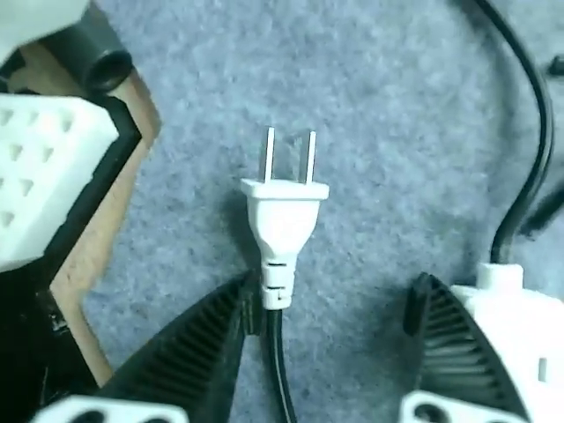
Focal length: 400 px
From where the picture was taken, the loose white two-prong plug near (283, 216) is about 0.113 m away.
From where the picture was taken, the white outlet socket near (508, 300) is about 0.110 m away.
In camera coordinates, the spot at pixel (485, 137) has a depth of 0.116 m.
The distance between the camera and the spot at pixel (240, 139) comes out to 0.121 m.
